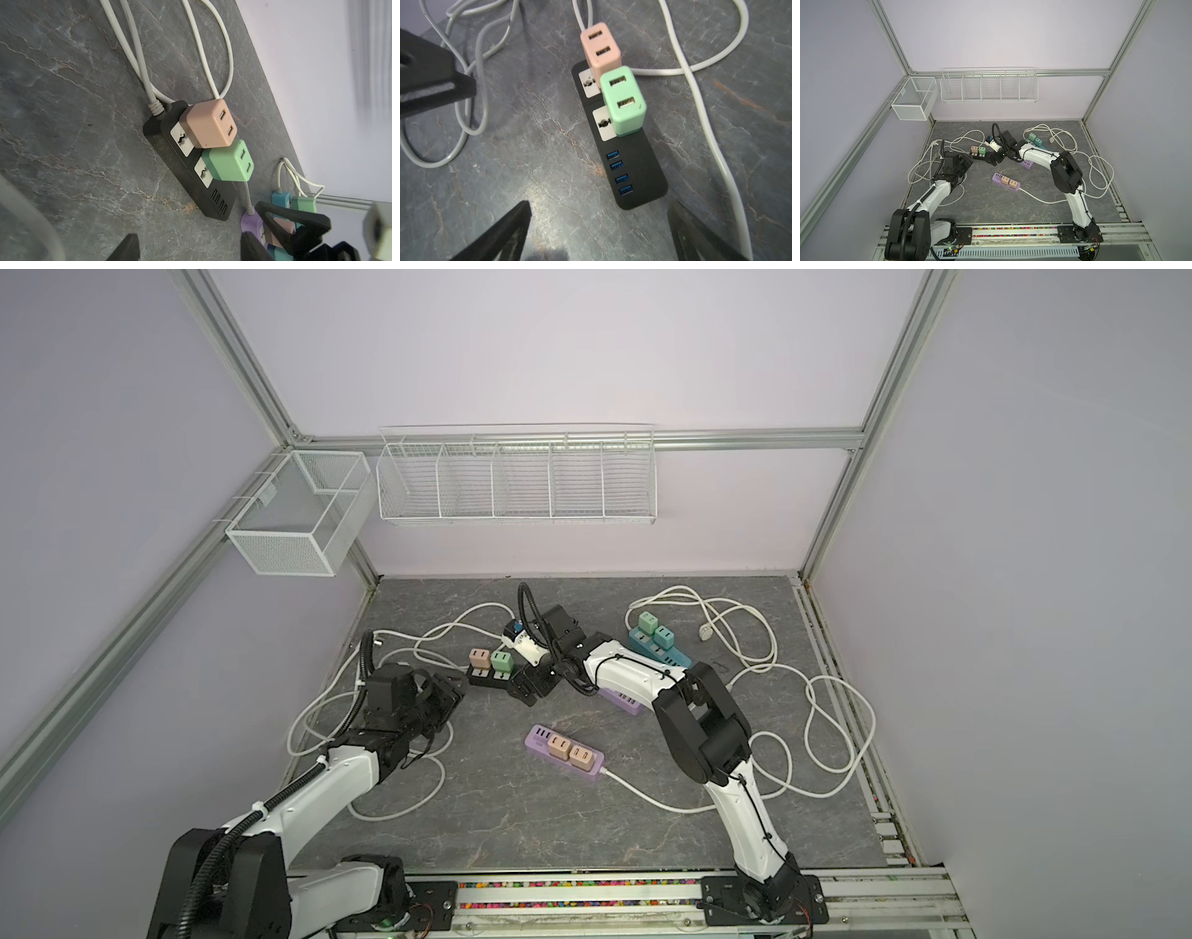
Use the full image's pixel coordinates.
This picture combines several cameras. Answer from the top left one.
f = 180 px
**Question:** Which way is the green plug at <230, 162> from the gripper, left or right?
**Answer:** right

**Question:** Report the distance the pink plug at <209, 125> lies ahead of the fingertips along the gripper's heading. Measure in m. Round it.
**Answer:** about 0.09 metres

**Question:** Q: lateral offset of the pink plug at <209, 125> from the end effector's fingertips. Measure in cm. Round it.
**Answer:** right 2 centimetres

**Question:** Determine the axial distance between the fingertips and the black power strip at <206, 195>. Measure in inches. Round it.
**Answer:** about 4 inches

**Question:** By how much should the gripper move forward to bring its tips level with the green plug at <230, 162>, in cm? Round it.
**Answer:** about 10 centimetres

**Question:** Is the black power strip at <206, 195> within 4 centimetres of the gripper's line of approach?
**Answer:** no

